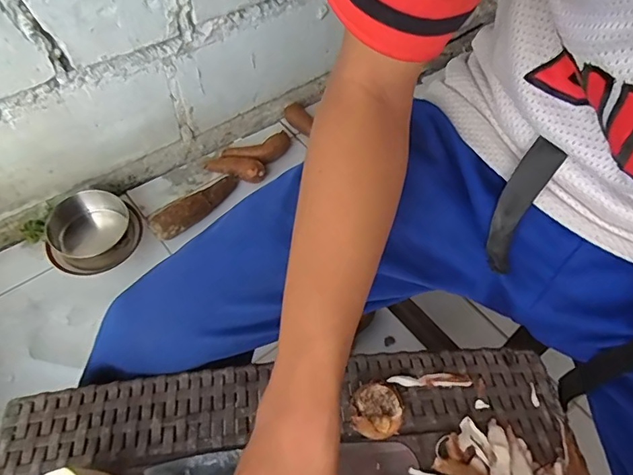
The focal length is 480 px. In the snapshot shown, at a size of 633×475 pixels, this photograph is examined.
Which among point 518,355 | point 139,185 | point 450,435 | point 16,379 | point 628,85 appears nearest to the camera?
point 628,85

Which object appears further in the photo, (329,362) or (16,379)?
(16,379)

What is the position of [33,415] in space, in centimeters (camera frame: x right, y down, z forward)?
(-21.7, 13.6, 36.4)

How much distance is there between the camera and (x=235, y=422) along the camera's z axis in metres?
0.371

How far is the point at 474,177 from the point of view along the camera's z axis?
378 mm

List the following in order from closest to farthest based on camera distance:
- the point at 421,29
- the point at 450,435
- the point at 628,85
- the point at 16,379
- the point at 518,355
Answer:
1. the point at 628,85
2. the point at 421,29
3. the point at 450,435
4. the point at 518,355
5. the point at 16,379

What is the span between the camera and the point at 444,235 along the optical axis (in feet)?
1.267

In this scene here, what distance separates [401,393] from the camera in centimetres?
38.8

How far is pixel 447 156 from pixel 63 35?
2.251ft

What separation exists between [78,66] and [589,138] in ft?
2.632

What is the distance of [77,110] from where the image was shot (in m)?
0.864

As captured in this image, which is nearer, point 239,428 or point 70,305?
point 239,428

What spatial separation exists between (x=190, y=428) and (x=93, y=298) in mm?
593

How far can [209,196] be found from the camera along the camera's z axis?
0.986 meters

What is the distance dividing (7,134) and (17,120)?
31 mm

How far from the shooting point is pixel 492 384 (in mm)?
396

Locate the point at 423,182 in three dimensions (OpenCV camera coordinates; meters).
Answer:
(0.088, -0.045, 0.390)

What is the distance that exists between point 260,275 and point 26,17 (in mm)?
625

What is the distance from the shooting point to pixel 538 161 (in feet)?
1.099

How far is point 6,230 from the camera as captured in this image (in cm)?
92.7

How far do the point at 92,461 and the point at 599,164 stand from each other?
0.406 meters

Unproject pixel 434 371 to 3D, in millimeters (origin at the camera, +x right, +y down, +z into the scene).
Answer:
(99, 112, 399)

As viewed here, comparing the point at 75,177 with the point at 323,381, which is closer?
the point at 323,381
